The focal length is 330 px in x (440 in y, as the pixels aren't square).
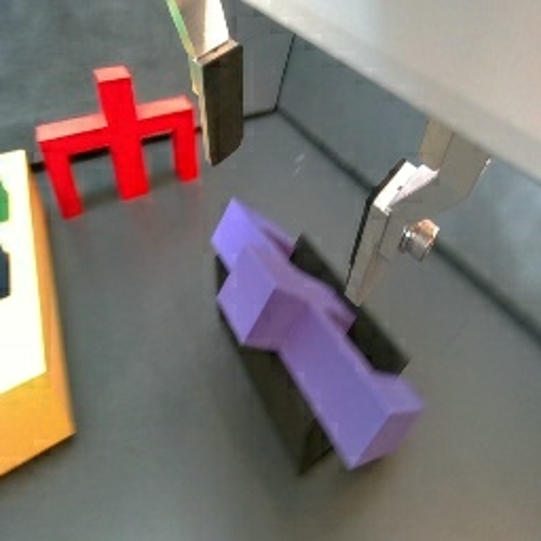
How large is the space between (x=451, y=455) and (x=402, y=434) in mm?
52

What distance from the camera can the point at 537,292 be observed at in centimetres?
28.8

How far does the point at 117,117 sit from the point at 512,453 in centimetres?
39.9

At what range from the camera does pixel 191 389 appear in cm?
23.9

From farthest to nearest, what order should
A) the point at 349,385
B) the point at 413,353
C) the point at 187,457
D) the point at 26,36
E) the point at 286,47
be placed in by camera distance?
the point at 286,47 → the point at 26,36 → the point at 413,353 → the point at 187,457 → the point at 349,385

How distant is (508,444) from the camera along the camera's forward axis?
22.5cm

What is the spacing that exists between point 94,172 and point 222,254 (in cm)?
26.5

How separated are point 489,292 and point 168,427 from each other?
11.92 inches

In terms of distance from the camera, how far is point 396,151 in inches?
15.76

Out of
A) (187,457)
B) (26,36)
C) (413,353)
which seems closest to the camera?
(187,457)

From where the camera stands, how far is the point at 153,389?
0.779ft

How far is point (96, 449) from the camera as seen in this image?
0.689 feet

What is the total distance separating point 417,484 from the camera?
20.6 centimetres

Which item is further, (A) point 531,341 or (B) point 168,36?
(B) point 168,36

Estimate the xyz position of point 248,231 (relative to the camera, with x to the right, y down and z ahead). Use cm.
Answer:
(-1.1, -2.2, 23.2)

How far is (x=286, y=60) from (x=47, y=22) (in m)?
0.34

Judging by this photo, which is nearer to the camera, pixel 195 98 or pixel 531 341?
pixel 531 341

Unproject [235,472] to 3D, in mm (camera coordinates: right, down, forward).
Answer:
(-18, 94, 206)

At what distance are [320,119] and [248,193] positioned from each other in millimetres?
168

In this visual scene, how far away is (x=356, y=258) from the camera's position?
12.4 cm

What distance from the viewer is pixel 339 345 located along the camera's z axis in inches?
6.98

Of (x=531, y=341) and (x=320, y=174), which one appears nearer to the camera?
(x=531, y=341)

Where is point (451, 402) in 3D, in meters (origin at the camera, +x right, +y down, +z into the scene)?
(0.138, 0.072, 0.243)
